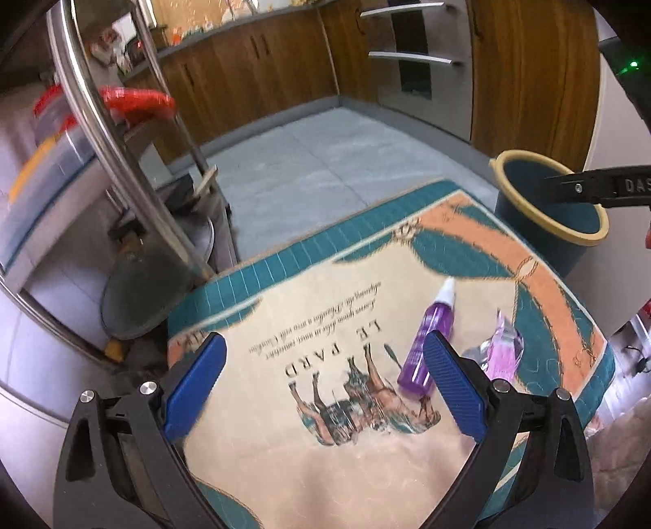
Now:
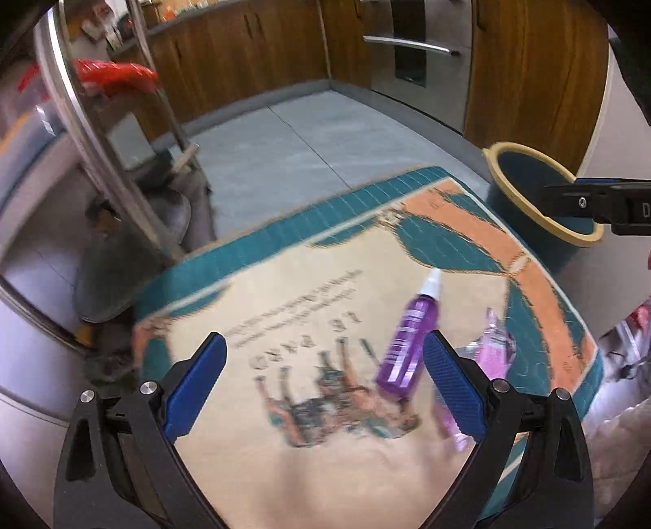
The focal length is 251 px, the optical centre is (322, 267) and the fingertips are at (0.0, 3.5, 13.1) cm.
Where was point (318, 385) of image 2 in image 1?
[346, 388]
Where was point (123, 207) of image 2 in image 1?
[153, 225]
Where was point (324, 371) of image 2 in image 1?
[350, 375]
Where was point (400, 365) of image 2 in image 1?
[421, 366]
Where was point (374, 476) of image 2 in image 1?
[398, 469]
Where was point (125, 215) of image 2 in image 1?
[155, 233]
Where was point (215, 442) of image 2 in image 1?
[251, 444]
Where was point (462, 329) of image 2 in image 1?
[476, 331]
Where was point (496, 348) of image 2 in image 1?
[506, 346]
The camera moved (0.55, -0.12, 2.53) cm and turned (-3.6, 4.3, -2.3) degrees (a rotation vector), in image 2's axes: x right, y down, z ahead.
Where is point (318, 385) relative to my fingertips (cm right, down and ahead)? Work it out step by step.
In image 1: (346, 388)
Lens distortion: too large to triangulate
Estimated depth ≈ 20.3 cm
Right of the camera ≈ -0.3 cm
Down from the camera ≈ 10.4 cm
Offset = (right, down, depth) − fingertips = (-0.3, 10.4, 20.3) − (0.0, 3.5, 13.1) = (-0.3, 6.9, 7.2) cm
Is that point where the fingertips would close? no
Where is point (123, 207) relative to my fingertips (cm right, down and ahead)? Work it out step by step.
In image 1: (153, 225)
Lens distortion: too large to triangulate
Estimated depth ≈ 21.2 cm
Right of the camera ≈ -22.5 cm
Down from the camera ≈ -6.8 cm
Offset = (right, down, depth) − fingertips = (-22.5, -6.8, 21.2) − (0.0, 3.5, 13.1) = (-22.5, -10.3, 8.1) cm
Is that point where the fingertips would close? no
